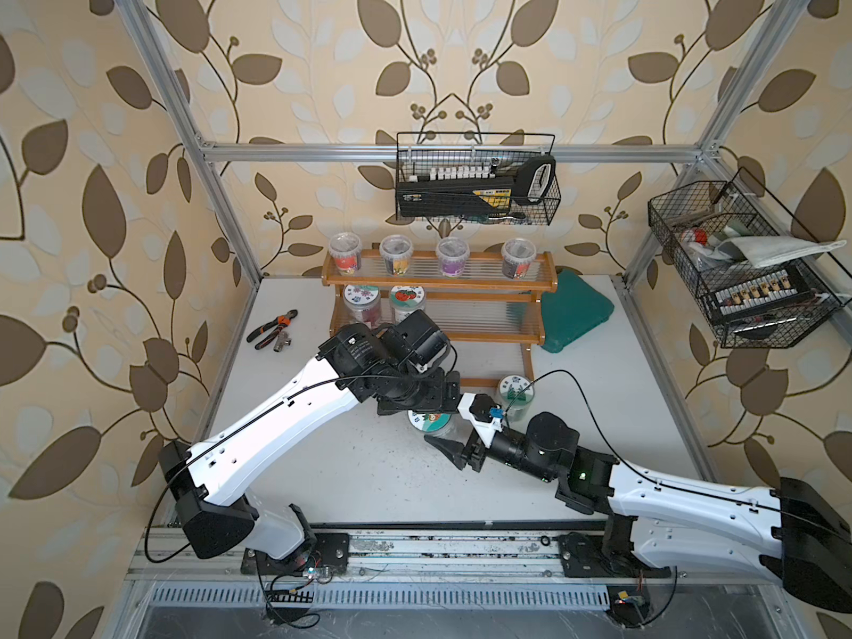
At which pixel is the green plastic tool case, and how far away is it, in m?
(571, 310), 0.764 m
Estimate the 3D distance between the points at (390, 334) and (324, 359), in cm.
9.7
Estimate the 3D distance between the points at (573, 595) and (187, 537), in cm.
67.3
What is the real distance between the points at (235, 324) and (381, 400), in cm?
74.8
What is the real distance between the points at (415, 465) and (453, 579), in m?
0.224
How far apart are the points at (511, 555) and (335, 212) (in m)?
0.915
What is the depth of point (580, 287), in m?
1.162
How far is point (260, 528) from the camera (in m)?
0.519
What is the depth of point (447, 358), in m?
0.529
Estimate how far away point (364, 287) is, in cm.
88.2
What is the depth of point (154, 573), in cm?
73.4
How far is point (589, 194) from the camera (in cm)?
103.8
